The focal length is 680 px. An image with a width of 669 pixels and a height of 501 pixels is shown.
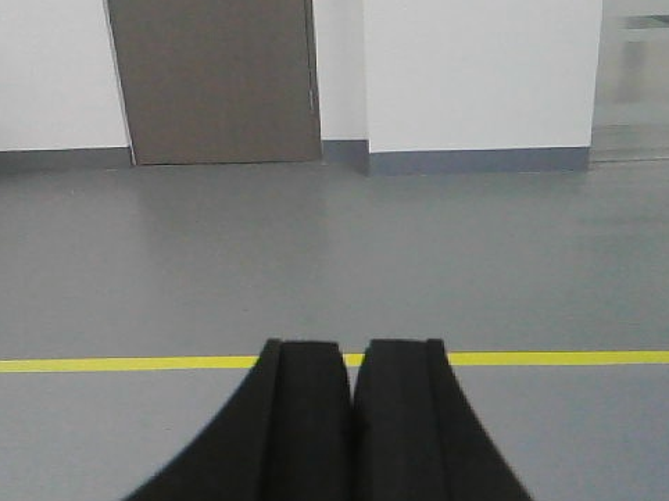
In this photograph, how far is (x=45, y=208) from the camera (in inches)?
112.15

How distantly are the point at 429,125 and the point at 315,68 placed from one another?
59.0 cm

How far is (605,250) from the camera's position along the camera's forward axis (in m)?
2.173

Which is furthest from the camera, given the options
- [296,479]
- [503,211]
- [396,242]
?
[503,211]

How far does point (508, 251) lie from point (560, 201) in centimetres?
49.9

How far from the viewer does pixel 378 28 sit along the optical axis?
2716 mm

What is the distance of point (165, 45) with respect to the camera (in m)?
3.040

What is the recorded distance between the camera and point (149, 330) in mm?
1909

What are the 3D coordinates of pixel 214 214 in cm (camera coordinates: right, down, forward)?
(-46.3, -13.9, 266.4)

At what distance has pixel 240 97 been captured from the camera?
3114 millimetres

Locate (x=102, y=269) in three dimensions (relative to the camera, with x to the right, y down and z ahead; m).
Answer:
(-0.758, 0.062, 2.289)

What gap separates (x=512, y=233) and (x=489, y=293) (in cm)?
42.9

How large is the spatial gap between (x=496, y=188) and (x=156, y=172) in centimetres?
154.4

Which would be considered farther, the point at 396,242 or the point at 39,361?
the point at 396,242

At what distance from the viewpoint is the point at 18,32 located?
305.3cm

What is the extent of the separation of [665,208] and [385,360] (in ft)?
8.589

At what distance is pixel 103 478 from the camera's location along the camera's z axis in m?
1.412

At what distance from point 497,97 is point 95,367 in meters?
1.871

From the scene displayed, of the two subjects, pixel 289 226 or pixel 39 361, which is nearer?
pixel 39 361

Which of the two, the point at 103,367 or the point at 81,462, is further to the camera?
the point at 103,367

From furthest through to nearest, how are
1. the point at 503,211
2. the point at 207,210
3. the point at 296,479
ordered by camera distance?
the point at 207,210 → the point at 503,211 → the point at 296,479

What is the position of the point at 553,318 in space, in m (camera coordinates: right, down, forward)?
(0.581, 0.181, 1.833)

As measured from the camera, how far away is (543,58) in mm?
2719
